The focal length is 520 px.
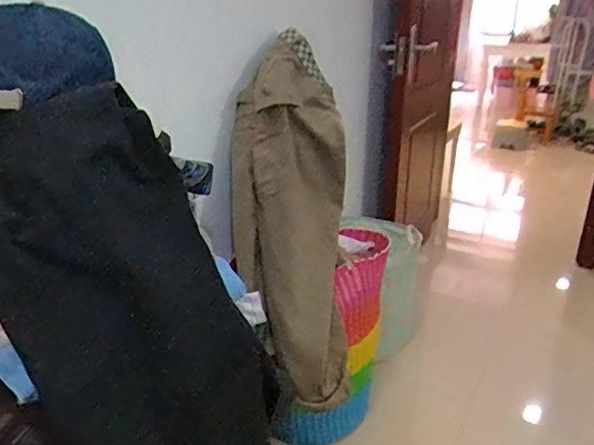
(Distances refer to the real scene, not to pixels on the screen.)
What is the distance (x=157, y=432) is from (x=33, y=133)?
1.282 ft

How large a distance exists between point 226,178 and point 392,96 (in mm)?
834

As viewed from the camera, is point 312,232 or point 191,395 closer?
point 191,395

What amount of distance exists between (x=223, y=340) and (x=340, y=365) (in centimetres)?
56.3

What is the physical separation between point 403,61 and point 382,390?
1.114m

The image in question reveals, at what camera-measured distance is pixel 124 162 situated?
58.2cm

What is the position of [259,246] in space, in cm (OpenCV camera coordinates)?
(-8.2, 5.2, 112.6)

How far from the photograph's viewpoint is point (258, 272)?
1131mm

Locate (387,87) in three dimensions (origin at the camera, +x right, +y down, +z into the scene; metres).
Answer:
(0.314, -0.469, 1.794)

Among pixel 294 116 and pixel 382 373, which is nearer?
pixel 294 116

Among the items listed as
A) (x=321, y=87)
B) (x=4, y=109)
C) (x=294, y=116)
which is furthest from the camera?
(x=321, y=87)

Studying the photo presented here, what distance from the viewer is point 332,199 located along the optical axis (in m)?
1.166

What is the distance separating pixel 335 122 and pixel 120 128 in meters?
0.612

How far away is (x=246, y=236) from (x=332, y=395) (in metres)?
0.393

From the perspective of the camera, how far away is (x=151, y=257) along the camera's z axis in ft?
2.039

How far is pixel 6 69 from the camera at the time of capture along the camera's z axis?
1.832 feet

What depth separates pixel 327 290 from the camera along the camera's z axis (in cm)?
119.2

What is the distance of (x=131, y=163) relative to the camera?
1.914ft

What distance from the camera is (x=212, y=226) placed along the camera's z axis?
4.185ft

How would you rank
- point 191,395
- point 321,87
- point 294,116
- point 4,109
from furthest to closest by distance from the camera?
point 321,87
point 294,116
point 191,395
point 4,109

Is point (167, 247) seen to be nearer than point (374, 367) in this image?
Yes

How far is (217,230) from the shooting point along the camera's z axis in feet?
4.198

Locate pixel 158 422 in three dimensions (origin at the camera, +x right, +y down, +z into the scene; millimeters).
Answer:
(-175, 254, 655)
